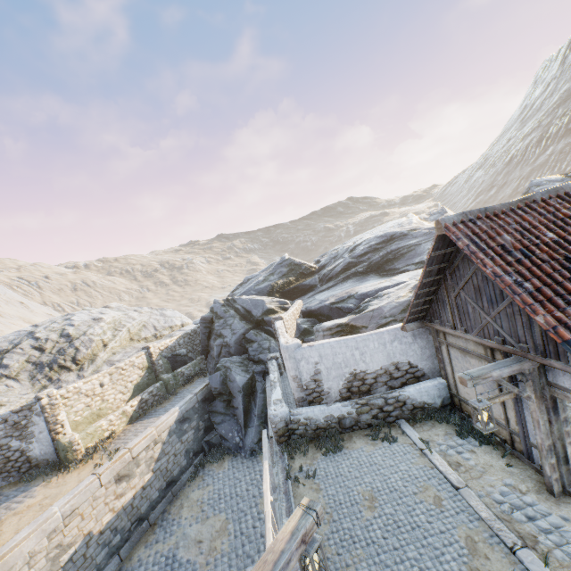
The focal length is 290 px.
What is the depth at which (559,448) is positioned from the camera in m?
5.70

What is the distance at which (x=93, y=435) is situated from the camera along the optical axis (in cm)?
1328

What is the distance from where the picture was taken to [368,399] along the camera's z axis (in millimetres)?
9562

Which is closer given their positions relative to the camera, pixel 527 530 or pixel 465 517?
pixel 527 530

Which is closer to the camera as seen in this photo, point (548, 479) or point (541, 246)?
point (541, 246)

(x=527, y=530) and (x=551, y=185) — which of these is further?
(x=551, y=185)

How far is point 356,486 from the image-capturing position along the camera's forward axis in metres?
7.35

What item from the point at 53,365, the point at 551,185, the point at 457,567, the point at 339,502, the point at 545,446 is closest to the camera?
the point at 457,567

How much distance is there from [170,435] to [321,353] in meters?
9.71

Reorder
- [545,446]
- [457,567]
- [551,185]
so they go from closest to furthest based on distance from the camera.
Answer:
[457,567] < [545,446] < [551,185]

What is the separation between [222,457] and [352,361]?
1032 cm

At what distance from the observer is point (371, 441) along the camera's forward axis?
8.86m

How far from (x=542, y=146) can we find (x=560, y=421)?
4031 inches

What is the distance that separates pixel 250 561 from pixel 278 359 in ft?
27.0

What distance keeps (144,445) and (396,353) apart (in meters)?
11.6

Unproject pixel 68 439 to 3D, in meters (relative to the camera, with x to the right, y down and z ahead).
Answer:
(-9.32, 6.60, 12.25)

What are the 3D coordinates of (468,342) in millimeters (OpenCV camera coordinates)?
(4887, 1510, 7609)

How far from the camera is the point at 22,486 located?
1165cm

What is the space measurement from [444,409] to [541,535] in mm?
4101

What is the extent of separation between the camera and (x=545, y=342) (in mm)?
5125

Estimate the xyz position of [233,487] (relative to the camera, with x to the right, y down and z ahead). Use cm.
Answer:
(-240, 928, 1311)

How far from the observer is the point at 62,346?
20609mm

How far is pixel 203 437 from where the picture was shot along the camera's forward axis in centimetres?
1630
